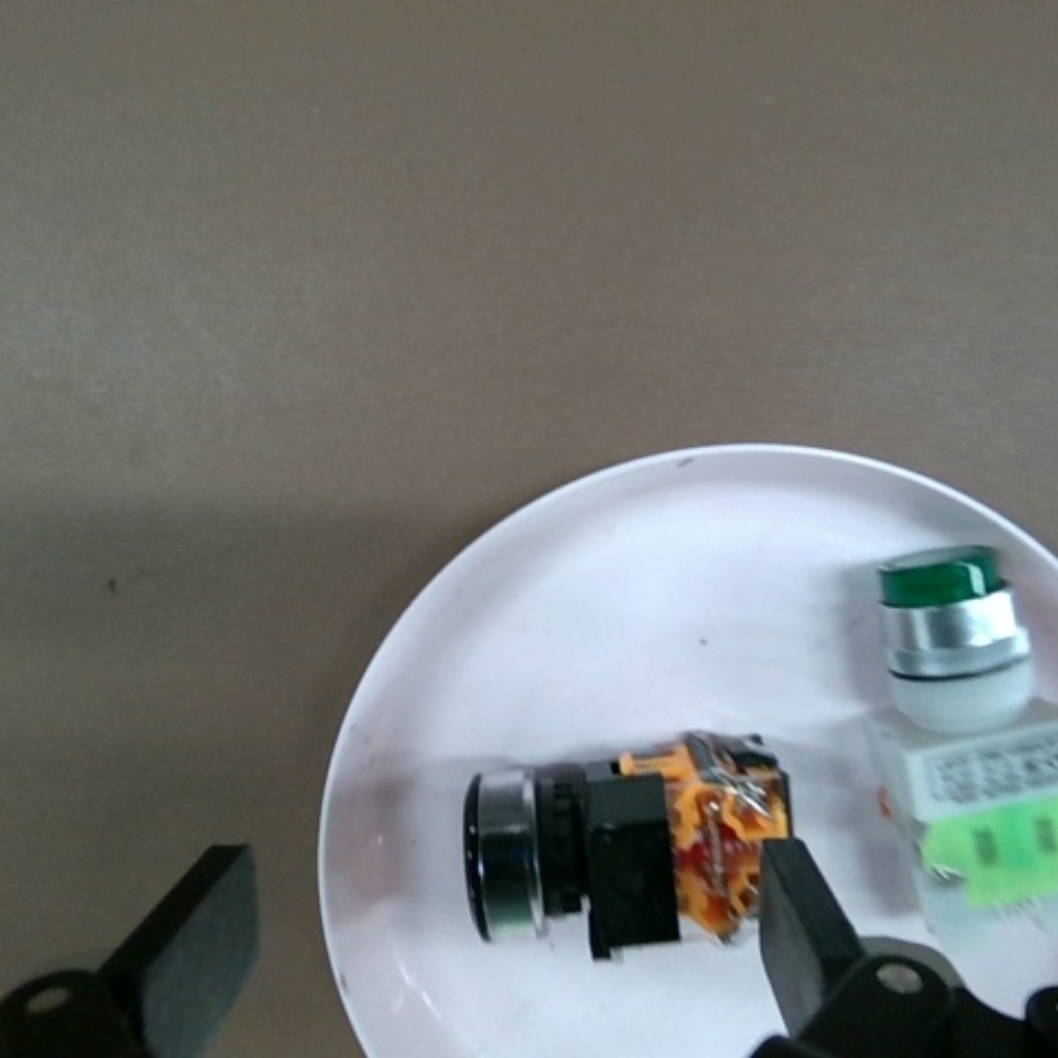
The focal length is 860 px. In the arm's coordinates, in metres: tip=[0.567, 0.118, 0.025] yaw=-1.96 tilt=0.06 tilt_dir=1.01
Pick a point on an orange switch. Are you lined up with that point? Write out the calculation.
Orange switch: pixel (613, 847)
Going straight down, the gripper lands at: (518, 843)
Offset right in the image ≈ 0.019 m
Offset up in the image ≈ 0.000 m
Image right, in the arm's axes = (cos(yaw), sin(yaw)) = (cos(-1.96), sin(-1.96)) = (-0.379, -0.925)
Image up, in the arm's axes = (-sin(yaw), cos(yaw)) = (0.925, -0.379)
Move = offset right × image right + offset up × image up = 0.019 × (-0.379, -0.925) + 0.000 × (0.925, -0.379) = (-0.007, -0.018) m
Target = tip + move = (0.567, 0.118) + (-0.007, -0.018) = (0.560, 0.100) m
Length of the move = √((-0.007)² + (-0.018)²) = 0.019 m
Lined up (within 0.02 m)? 0.019 < 0.02, so yes
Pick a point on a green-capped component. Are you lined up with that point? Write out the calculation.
Green-capped component: pixel (957, 717)
Going straight down, the gripper lands at: (518, 843)
Offset right in the image ≈ 0.088 m
Offset up in the image ≈ 0.025 m
Image right, in the arm's axes = (cos(yaw), sin(yaw)) = (cos(-1.96), sin(-1.96)) = (-0.379, -0.925)
Image up, in the arm's axes = (-sin(yaw), cos(yaw)) = (0.925, -0.379)
Move = offset right × image right + offset up × image up = 0.088 × (-0.379, -0.925) + 0.025 × (0.925, -0.379) = (-0.010, -0.091) m
Target = tip + move = (0.567, 0.118) + (-0.010, -0.091) = (0.557, 0.027) m
Length of the move = √((-0.010)² + (-0.091)²) = 0.092 m
Lined up (within 0.02 m)? 0.092 ≥ 0.02, so no
